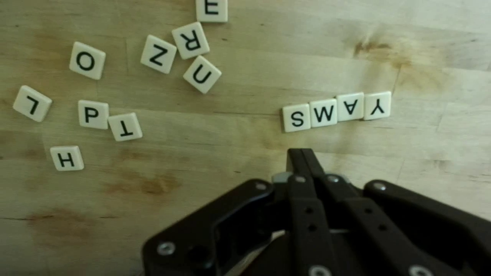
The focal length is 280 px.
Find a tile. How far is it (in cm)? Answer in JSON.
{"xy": [201, 75], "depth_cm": 18.3}
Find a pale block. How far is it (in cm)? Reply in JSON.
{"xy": [159, 50], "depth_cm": 17.6}
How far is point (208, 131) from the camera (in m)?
0.203
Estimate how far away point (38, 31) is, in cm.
17.3
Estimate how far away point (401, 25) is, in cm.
17.9
